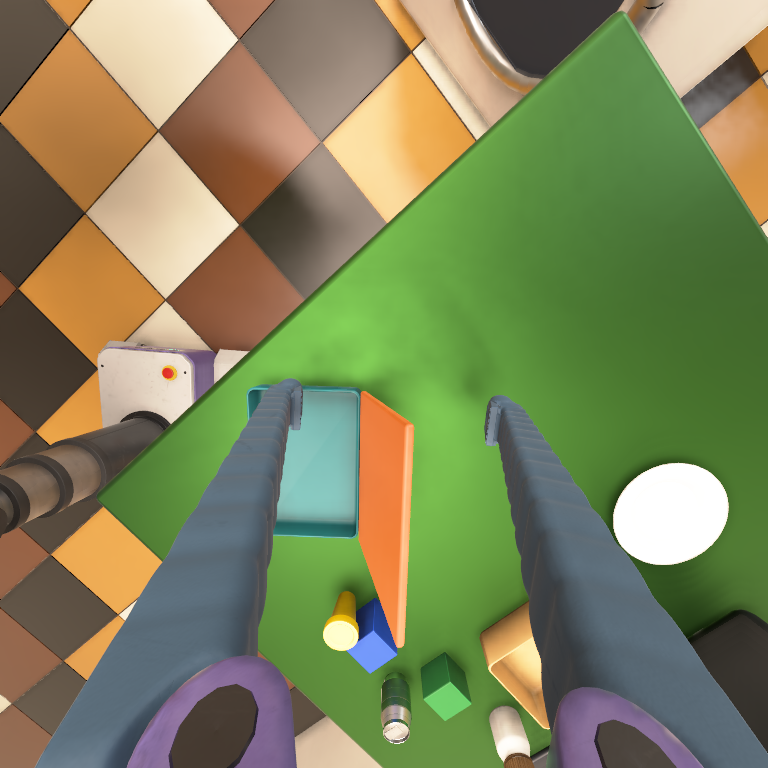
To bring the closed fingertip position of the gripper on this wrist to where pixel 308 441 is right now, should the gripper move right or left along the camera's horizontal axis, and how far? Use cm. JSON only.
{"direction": "left", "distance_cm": 11.3}

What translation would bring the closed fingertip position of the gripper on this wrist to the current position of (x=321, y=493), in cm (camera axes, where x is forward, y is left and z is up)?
(9.1, 9.7, -12.7)

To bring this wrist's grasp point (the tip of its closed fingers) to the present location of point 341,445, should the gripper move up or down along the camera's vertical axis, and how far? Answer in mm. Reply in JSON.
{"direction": "down", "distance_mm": 57}

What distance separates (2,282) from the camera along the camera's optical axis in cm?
106.3

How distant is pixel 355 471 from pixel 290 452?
0.092m

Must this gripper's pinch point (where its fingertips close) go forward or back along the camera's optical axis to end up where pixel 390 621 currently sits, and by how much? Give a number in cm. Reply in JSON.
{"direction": "back", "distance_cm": 4.8}

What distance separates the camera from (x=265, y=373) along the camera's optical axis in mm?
371

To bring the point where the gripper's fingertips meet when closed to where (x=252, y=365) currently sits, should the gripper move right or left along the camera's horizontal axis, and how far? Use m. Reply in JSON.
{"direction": "left", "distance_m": 0.183}

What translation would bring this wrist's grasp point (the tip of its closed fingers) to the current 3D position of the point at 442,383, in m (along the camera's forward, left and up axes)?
(0.066, -0.066, 0.027)

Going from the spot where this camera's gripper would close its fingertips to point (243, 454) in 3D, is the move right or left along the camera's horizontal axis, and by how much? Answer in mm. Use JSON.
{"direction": "left", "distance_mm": 73}

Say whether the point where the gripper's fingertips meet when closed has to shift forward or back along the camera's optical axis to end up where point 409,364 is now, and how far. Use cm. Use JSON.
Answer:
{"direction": "forward", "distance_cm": 6.3}

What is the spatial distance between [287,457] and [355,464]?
0.094 meters

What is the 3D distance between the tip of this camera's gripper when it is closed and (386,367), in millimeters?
80

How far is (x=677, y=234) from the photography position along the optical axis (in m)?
0.334

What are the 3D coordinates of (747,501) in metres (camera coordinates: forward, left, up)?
(0.384, -0.496, -0.160)

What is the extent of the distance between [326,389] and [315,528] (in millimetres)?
198

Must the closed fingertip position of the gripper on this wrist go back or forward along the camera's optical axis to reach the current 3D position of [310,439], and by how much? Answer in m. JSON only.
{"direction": "forward", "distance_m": 0.079}

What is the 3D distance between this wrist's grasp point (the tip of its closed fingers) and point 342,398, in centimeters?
9.5

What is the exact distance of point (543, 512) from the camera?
0.321 ft

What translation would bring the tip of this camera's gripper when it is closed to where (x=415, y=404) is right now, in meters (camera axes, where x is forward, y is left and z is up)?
(0.071, -0.031, -0.001)
